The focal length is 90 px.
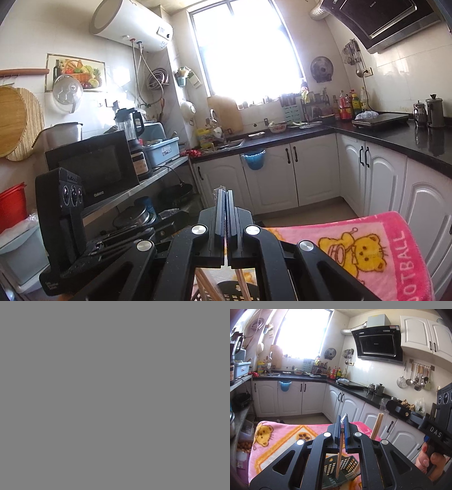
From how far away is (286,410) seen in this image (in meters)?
1.18

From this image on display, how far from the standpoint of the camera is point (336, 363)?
6.554 feet

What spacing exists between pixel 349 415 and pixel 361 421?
0.685 feet

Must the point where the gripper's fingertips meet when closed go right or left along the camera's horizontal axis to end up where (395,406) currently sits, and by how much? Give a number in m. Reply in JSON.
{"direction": "right", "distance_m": 0.087}

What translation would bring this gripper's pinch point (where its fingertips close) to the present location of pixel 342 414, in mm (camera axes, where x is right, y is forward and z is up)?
(22, 1060, -192)

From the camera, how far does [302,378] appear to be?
117.1 cm

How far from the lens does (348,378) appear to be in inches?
72.28

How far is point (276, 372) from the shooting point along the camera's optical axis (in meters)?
1.21

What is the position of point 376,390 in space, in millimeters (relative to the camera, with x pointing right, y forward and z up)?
(520, 1191, 112)

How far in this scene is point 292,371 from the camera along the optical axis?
1445 mm

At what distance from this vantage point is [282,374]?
1.18 m

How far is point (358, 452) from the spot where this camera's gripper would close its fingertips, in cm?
6.8

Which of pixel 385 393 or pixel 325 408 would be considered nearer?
pixel 385 393

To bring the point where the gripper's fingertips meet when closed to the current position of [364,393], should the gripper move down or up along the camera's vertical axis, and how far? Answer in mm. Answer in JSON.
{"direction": "up", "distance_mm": 98}

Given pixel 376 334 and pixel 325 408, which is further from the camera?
pixel 325 408

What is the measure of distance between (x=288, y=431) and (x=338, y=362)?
197.5 centimetres

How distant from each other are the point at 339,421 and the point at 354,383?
1.42m

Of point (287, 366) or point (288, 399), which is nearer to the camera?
point (288, 399)

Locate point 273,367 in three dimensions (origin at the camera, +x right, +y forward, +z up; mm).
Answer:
(-1254, 1155, 563)

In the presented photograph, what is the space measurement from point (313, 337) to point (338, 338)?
62.2cm

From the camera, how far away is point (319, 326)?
1.47 meters

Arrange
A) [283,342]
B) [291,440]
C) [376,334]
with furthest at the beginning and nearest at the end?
[283,342] > [376,334] > [291,440]

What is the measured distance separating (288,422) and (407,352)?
206.8 centimetres

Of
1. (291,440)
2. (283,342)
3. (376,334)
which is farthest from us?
(283,342)

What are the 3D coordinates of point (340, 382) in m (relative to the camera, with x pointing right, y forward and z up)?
(-0.002, 1.302, 0.238)

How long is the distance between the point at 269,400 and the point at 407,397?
1.99 metres

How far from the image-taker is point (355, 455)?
1.200ft
